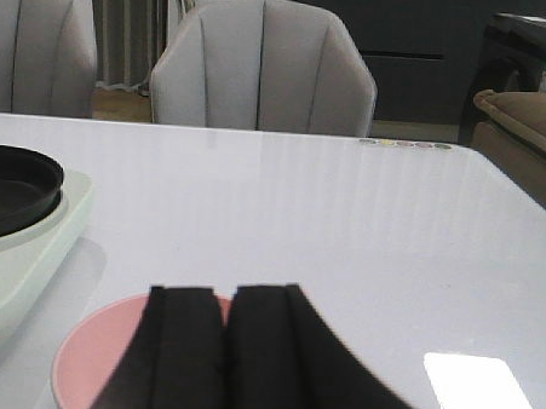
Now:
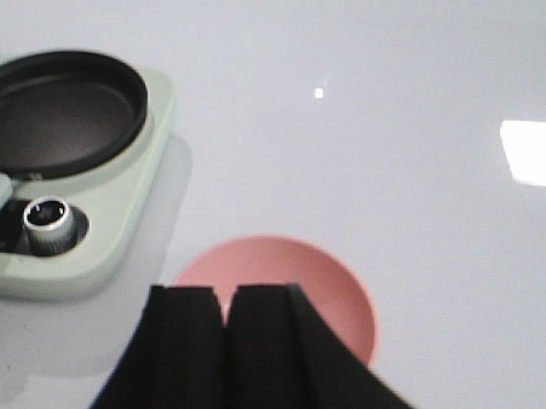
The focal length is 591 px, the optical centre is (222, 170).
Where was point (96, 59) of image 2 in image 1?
[15, 153]
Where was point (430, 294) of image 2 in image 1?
hidden
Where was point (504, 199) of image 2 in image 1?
[427, 296]
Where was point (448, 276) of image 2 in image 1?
[380, 361]
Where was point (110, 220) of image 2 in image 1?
[6, 279]
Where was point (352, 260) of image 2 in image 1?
hidden
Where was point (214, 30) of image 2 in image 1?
[138, 165]
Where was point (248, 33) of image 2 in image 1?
[171, 168]
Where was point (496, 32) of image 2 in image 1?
[401, 177]
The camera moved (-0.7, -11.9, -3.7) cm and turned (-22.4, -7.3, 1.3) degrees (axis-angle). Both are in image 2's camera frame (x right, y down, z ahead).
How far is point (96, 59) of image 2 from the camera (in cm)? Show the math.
Match in image 1: (15, 153)
Lens distortion: small
Without the rotation = (15, 153) rotated by (22.4, 7.3, -1.3) degrees = (79, -84)
Parallax in y = -84 - 59 = -143 px
Pixels from centre = -84 - 170 = -254 px
Depth = (focal length * move down - pixels from centre * move ahead) / parallax = (591 * (-11.9) - (-254) * (-3.7)) / (-143) = (-7032.9 - 939.8) / (-143) = -7972.7 / (-143) = 55.8 cm
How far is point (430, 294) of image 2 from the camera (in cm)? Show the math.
Match in image 1: hidden, so can't triangulate
Depth ≈ 45.1 cm
